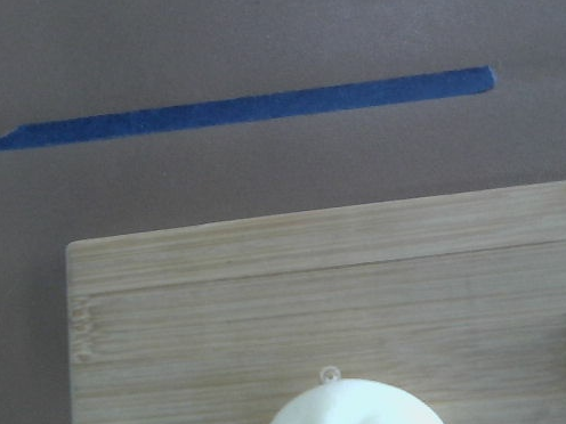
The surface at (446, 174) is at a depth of 19.3 centimetres.
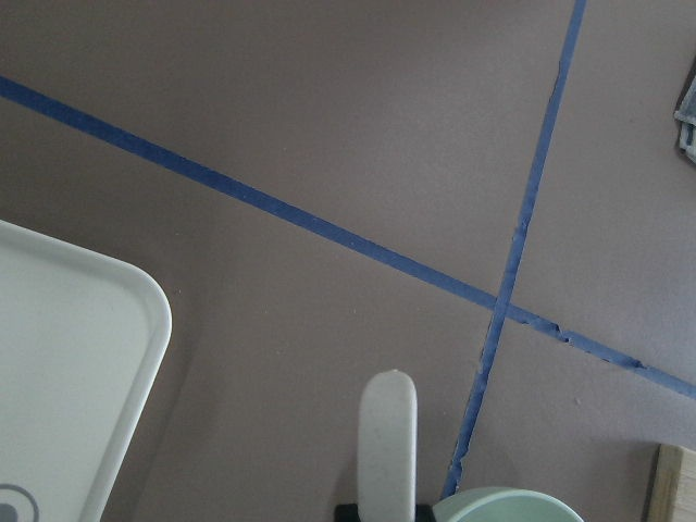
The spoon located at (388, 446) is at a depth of 15.4 centimetres.
